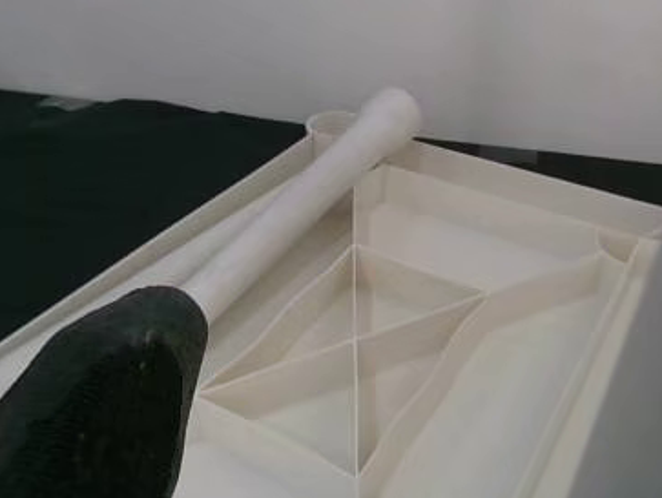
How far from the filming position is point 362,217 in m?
0.603

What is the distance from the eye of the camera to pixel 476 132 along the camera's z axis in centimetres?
76.8

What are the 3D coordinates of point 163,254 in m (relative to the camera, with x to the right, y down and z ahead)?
(-0.117, 0.004, 0.533)

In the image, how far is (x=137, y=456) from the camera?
8.0 cm

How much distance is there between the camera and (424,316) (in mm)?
471

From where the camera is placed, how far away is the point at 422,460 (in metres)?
0.397

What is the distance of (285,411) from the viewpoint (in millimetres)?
430

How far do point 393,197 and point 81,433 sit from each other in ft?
1.881

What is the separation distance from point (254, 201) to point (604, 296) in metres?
0.268

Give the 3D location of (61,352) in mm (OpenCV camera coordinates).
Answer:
(-29, 11, 84)

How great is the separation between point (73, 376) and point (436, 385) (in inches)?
14.44

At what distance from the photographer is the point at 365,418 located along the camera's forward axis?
1.385ft

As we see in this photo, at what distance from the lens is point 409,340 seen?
1.528ft

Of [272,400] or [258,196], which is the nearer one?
[272,400]

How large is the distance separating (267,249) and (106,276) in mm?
106

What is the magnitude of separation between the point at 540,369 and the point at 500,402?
39 millimetres

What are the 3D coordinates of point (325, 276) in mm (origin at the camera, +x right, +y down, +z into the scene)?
(-5, 18, 508)

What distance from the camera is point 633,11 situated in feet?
2.123
